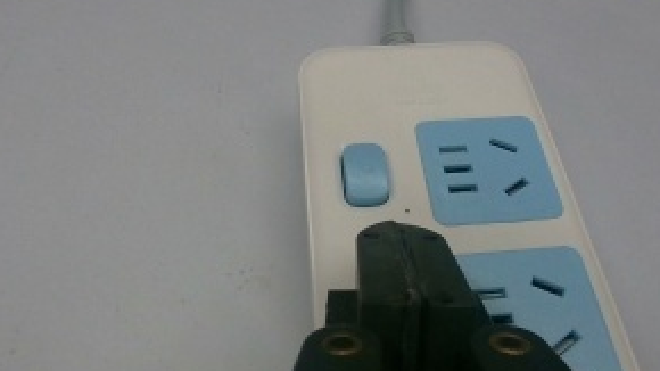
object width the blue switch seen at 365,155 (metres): 0.012
